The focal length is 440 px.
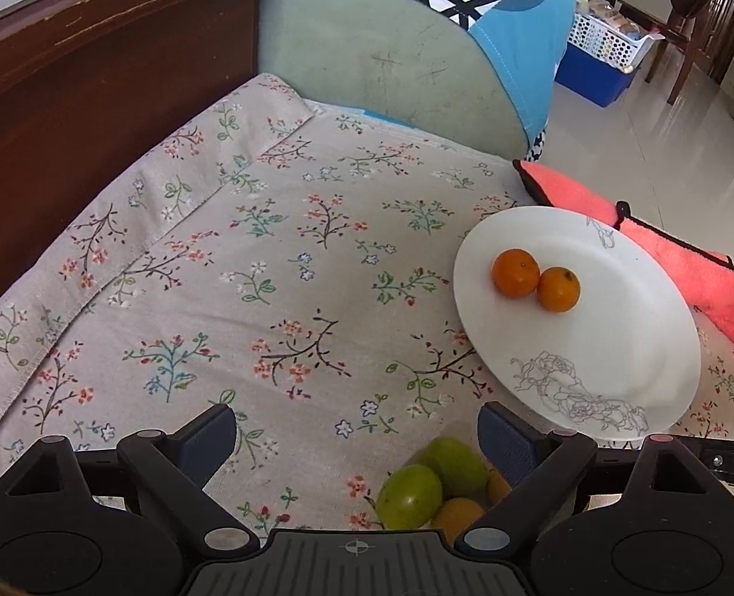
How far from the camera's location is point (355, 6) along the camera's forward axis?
1.216 ft

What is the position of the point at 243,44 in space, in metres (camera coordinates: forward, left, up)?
(0.389, 0.125, 0.260)

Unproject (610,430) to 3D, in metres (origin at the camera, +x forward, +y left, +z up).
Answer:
(0.224, -0.143, -0.077)

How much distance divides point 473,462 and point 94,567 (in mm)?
180

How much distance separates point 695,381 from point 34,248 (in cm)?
45.8

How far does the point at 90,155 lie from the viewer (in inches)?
9.94

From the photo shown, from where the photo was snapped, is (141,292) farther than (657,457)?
Yes

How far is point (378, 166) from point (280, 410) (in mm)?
243

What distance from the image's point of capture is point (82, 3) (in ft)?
0.570

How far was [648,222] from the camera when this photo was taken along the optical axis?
39.30 inches

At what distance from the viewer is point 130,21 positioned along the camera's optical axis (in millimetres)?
218

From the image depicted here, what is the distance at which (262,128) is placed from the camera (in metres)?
0.385

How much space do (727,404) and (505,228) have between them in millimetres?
242

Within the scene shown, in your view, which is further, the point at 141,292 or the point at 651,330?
the point at 651,330

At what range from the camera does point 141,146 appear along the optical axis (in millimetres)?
302

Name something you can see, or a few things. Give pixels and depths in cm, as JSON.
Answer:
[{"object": "dark wooden cabinet", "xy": [31, 107], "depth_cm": 18.6}]

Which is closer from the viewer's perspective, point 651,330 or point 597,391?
point 597,391

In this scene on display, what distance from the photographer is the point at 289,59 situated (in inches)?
17.03
